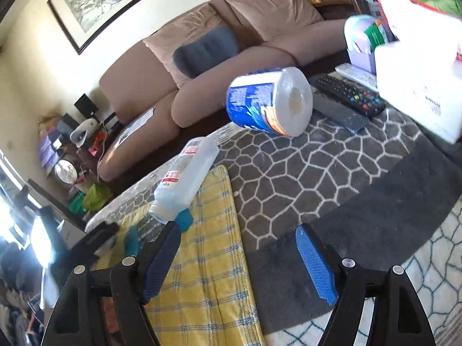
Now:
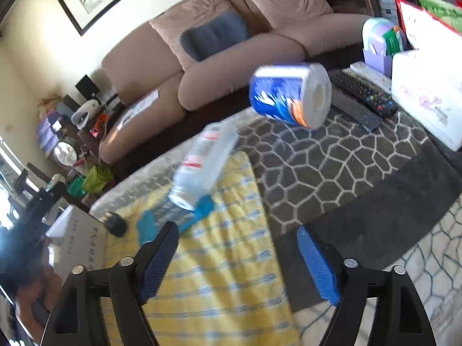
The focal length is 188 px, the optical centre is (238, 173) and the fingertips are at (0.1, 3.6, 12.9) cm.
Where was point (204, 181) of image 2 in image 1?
[183, 197]
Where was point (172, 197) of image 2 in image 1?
[152, 213]
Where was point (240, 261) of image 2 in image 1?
[212, 277]
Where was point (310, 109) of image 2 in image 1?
[287, 115]
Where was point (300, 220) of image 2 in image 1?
[275, 235]
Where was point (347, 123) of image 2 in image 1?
[331, 127]
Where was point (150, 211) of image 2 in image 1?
[135, 227]
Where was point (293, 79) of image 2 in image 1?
[265, 85]
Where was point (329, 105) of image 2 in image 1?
[310, 109]
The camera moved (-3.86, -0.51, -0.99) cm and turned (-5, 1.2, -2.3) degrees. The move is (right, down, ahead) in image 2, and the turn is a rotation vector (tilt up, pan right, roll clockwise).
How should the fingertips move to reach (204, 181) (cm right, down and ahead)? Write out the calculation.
Same point in image 1: (183, 197)
Lens distortion: too large to triangulate
Estimated depth ≈ 27.3 cm
Right of the camera = (x - centre x) * depth / focal length = (204 - 238) * 27.3 / 188 = -4.9 cm
Down from the camera = (y - centre y) * depth / focal length = (181 - 173) * 27.3 / 188 = 1.2 cm
From the fingertips = (right, down, depth) - fingertips = (-4.9, 1.2, 27.3) - (0.1, 3.6, 12.9) = (-5.0, -2.4, 14.4) cm
Is that point where the fingertips would close? no
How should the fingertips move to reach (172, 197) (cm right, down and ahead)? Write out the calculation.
Same point in image 1: (152, 213)
Lens distortion: too large to triangulate
Estimated depth ≈ 26.1 cm
Right of the camera ≈ -9.7 cm
Down from the camera ≈ 3.6 cm
From the fingertips = (right, down, depth) - fingertips = (-9.7, 3.6, 26.1) - (0.1, 3.6, 12.9) = (-9.8, 0.0, 13.2) cm
Is that point where the fingertips would close? no
